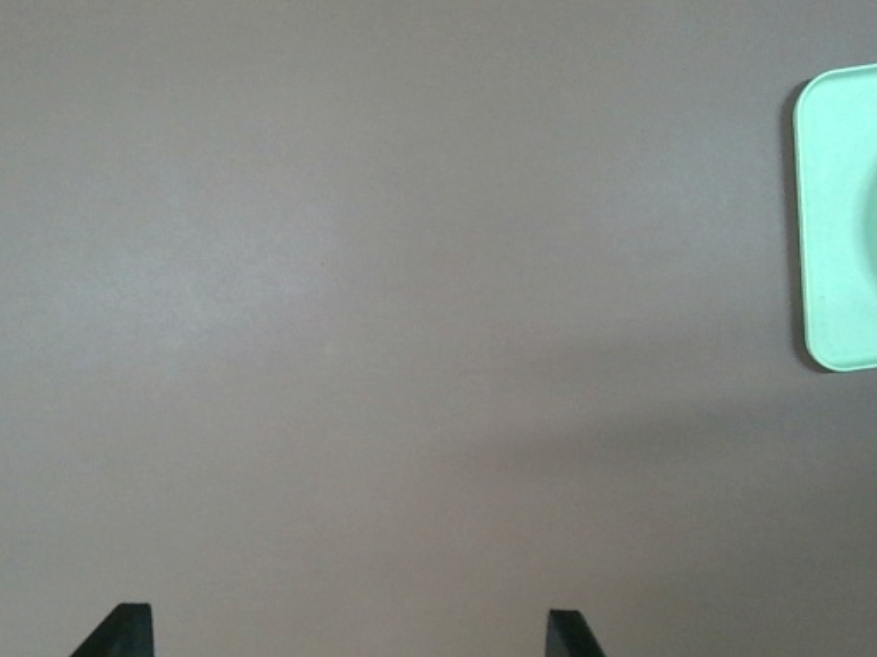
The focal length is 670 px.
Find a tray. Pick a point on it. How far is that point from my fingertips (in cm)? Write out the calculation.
Where the fingertips would meet: at (350, 648), depth ≈ 16.4 cm
Tray: at (852, 234), depth ≈ 60.3 cm
Ahead = object depth - fingertip depth = 60.3 - 16.4 = 43.9 cm
Right of the fingertips ≈ 43.0 cm
Down from the fingertips ≈ -21.0 cm
Total distance = √(ahead² + right² + down²) = √(43.9² + 43.0² + (-21.0)²) = 64.9 cm
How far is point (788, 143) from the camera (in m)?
0.595
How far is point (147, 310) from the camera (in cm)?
62.5
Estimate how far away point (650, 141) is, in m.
0.597
